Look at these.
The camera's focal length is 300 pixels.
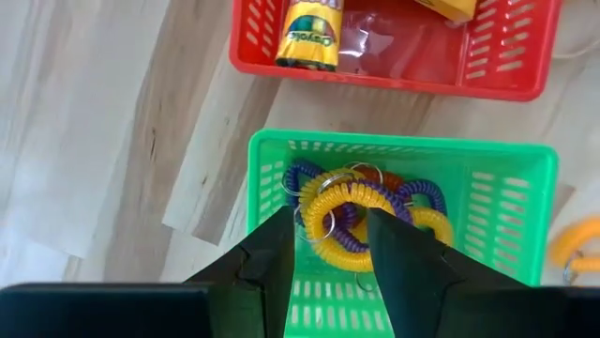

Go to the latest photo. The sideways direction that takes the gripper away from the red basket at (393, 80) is left.
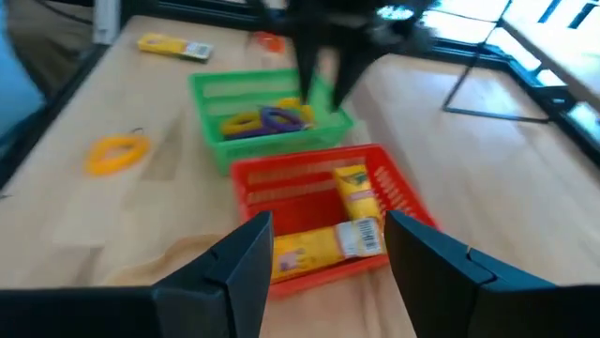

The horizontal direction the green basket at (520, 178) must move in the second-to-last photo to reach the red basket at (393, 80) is left.
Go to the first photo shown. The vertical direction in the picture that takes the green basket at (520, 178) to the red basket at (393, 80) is up.
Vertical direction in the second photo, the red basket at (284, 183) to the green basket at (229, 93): up.
